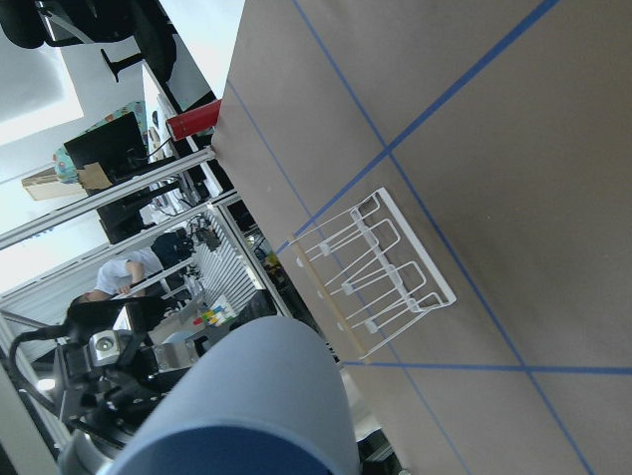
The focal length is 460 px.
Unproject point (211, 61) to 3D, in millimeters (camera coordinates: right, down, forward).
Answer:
(-314, -531, 1385)

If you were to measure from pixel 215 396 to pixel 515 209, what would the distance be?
0.516 meters

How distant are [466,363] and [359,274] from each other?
29.7 cm

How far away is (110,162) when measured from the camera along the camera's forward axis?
2.147m

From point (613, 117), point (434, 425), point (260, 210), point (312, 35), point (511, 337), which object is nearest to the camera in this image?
point (613, 117)

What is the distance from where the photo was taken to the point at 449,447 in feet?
3.520

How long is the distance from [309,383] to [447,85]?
19.64 inches

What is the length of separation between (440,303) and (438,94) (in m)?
0.374

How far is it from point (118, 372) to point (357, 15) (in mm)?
547

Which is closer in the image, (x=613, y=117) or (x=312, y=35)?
(x=613, y=117)

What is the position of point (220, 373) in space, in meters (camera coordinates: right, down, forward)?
(-0.032, 0.046, 0.156)

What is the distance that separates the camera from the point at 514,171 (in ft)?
1.779

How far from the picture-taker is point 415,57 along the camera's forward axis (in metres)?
0.585

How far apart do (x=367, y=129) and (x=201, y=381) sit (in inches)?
25.26

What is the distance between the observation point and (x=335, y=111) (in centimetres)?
79.3

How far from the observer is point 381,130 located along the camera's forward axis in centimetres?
71.4

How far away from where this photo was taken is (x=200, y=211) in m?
2.066

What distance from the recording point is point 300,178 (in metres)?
1.038

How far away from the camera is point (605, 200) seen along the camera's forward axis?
1.526 feet

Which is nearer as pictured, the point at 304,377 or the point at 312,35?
the point at 304,377

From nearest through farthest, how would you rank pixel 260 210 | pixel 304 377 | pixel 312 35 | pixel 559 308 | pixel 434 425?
1. pixel 304 377
2. pixel 559 308
3. pixel 312 35
4. pixel 434 425
5. pixel 260 210

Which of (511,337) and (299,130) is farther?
(299,130)

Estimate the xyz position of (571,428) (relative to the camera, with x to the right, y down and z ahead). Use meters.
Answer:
(0.379, 0.284, 0.681)
